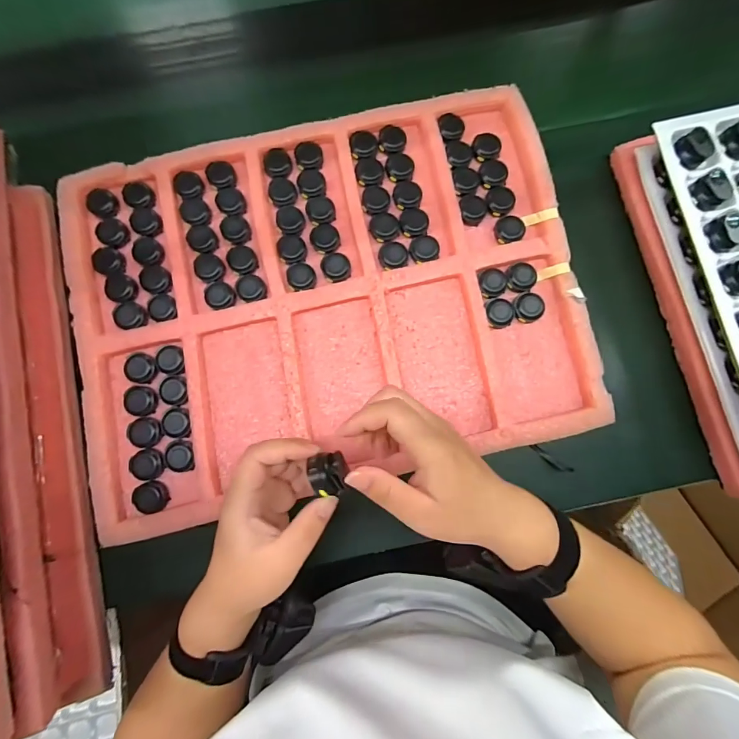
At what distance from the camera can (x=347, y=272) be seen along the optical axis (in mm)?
410

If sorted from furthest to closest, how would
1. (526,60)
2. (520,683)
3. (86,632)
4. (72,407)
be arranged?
(526,60) → (72,407) → (86,632) → (520,683)

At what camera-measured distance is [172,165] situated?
41.7cm

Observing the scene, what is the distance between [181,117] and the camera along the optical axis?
0.860 m

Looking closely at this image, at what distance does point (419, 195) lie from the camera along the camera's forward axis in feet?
1.377

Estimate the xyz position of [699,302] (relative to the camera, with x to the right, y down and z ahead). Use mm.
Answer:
(315, -65, 379)

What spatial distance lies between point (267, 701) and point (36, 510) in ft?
0.771

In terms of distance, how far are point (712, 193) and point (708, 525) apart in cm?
96.4

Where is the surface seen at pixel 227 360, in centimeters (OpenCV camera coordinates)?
(-14.5, -0.9, 40.7)

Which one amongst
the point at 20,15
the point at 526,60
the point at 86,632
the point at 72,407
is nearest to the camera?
the point at 86,632

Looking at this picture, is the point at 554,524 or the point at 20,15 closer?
the point at 554,524

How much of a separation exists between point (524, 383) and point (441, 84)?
1061 mm

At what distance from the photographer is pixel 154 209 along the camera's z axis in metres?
0.416

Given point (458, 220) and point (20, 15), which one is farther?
point (20, 15)

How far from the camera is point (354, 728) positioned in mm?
254

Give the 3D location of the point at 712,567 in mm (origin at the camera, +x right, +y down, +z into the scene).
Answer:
(819, 472, 946)

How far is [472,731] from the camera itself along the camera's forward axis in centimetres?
23.9

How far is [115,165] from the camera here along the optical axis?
0.422 m

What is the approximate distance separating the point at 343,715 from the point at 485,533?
15.0 cm

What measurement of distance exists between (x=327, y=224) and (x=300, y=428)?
8.40 inches

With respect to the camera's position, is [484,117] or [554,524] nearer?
[554,524]

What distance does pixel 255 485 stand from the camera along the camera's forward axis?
26.5cm

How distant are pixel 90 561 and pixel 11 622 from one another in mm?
94
